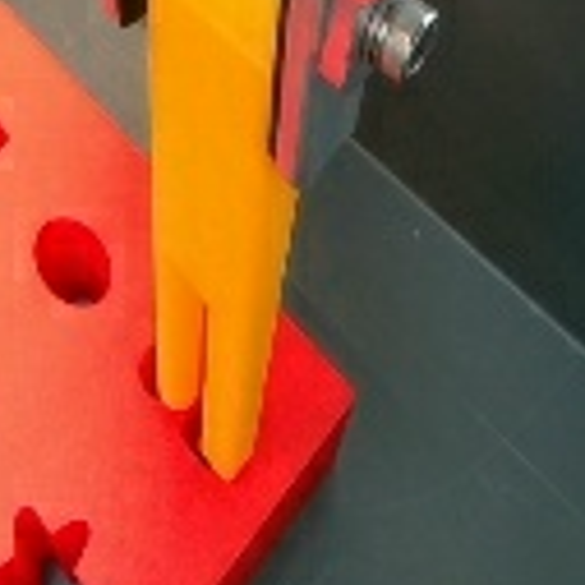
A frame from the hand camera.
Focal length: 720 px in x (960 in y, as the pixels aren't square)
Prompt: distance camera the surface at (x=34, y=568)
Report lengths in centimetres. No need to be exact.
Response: approx. 26 cm

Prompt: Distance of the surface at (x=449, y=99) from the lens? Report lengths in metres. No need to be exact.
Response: approx. 0.34 m

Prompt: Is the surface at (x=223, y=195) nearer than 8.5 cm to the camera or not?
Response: nope

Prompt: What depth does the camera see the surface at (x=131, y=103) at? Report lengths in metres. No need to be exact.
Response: approx. 0.38 m

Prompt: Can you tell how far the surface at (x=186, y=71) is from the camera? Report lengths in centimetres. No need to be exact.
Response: approx. 15 cm

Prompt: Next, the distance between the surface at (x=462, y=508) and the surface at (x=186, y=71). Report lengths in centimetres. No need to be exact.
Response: approx. 22 cm

